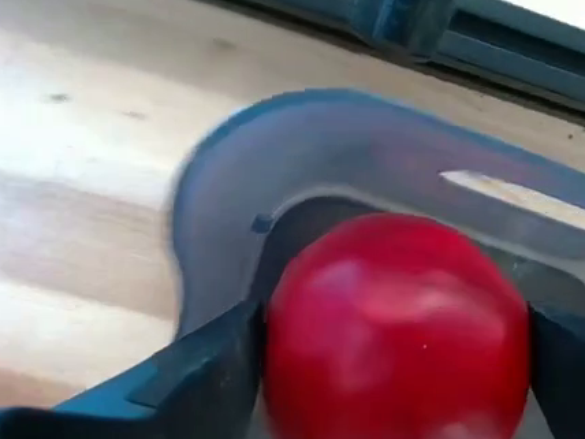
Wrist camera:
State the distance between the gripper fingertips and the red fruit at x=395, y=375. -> 2.4 cm.
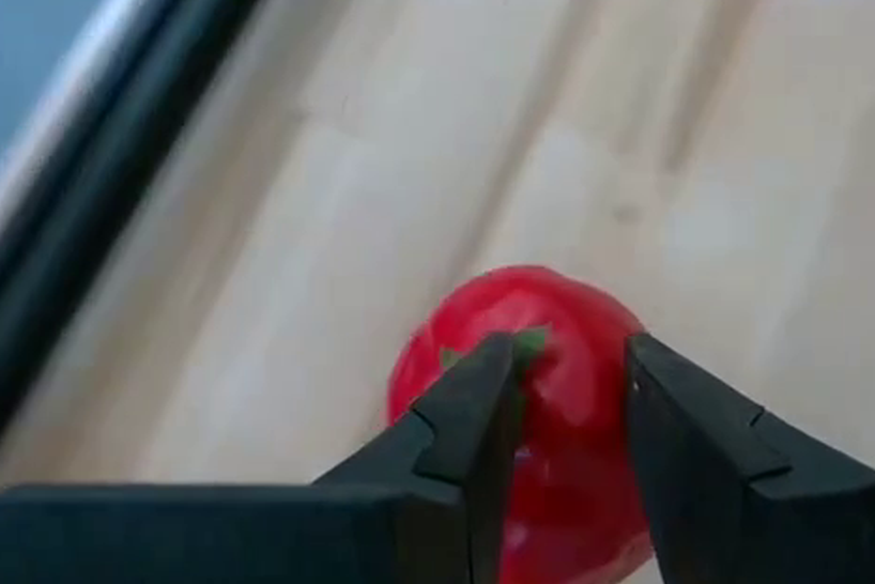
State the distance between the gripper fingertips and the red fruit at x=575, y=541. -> 2.9 cm.
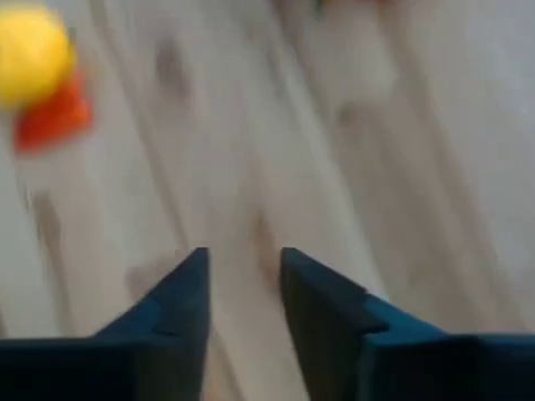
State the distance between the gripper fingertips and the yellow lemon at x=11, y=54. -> 16.5 cm.
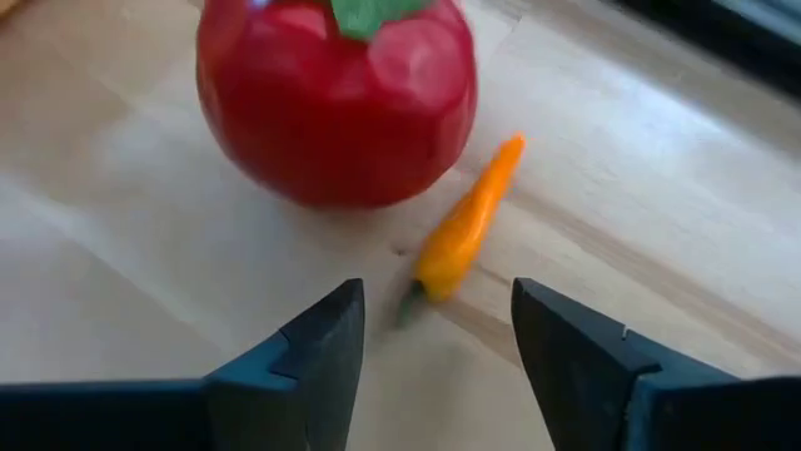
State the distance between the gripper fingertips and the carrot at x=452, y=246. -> 1.4 cm.
